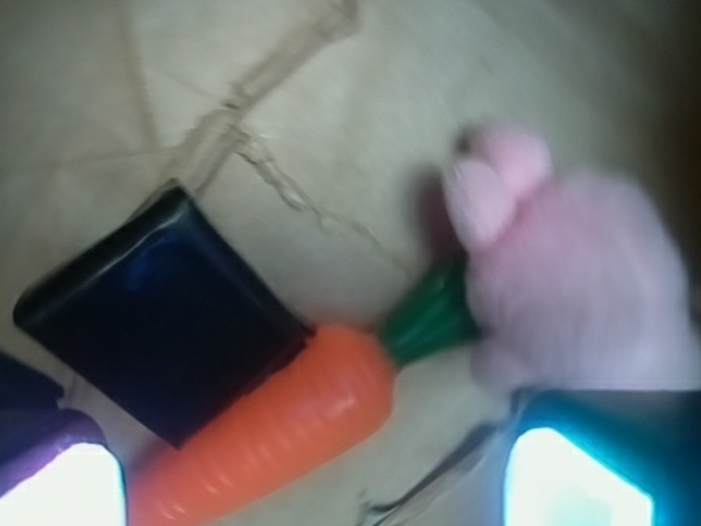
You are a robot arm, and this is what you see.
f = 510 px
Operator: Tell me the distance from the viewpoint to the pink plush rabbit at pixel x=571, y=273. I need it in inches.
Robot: Around 4 inches.
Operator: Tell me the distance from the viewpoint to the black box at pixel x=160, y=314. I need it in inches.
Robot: Around 4 inches.
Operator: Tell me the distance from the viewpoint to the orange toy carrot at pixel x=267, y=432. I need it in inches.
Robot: Around 5 inches.
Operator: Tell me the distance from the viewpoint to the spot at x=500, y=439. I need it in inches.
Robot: Around 6 inches.
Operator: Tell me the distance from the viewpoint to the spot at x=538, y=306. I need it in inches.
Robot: Around 4 inches.
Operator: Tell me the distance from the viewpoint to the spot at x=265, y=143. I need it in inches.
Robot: Around 5 inches.
